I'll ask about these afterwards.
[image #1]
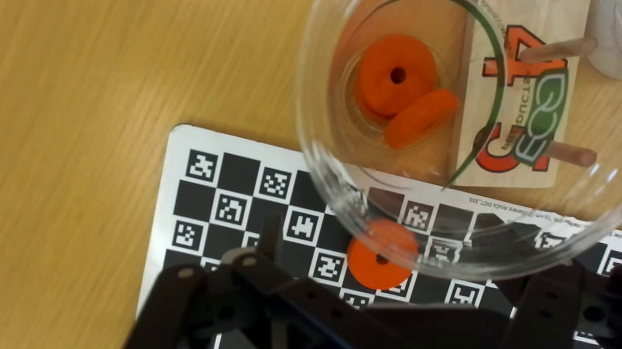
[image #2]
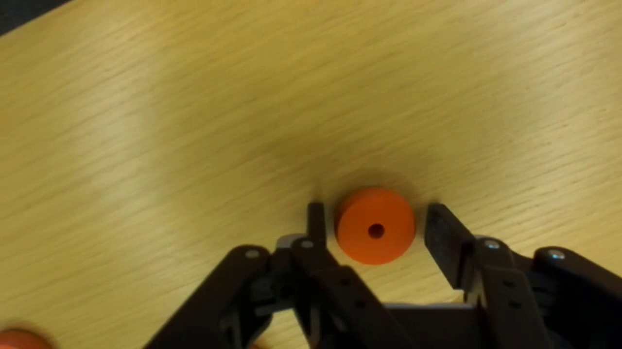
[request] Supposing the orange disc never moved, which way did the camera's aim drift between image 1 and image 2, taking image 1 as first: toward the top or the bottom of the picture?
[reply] the top
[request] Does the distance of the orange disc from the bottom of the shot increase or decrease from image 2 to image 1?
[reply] increase
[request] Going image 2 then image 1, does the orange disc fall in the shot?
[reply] no
